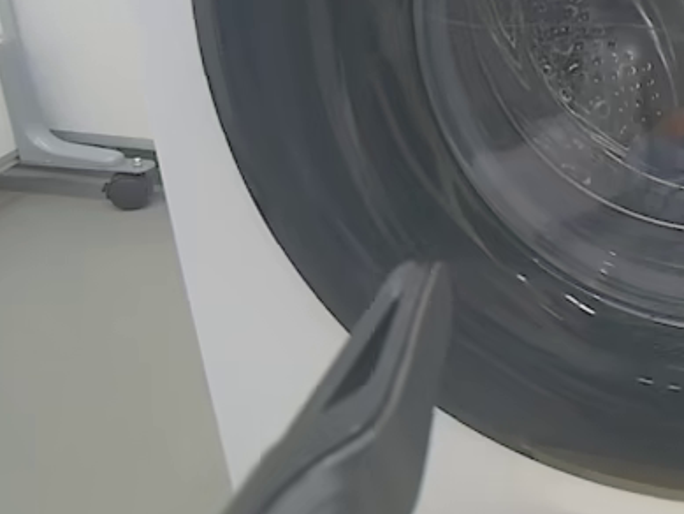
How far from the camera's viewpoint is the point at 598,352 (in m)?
0.416

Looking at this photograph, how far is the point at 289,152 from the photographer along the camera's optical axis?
1.329 ft

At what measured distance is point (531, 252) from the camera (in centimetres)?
42.9

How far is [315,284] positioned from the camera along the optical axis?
43.7 centimetres

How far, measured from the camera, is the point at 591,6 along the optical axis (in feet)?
1.257

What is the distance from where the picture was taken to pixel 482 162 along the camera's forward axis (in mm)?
423

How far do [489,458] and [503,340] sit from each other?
93 millimetres

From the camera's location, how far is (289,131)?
401mm

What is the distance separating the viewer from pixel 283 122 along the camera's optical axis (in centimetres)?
39.9

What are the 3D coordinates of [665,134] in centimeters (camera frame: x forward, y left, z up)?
(40.0, -15.7, 5.9)

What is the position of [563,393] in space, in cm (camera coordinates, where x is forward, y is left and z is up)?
(42.0, -10.9, -6.9)

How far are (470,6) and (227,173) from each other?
0.483 feet

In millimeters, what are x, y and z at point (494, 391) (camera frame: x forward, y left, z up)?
(431, -76, -68)

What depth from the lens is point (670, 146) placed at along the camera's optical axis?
1.318 ft
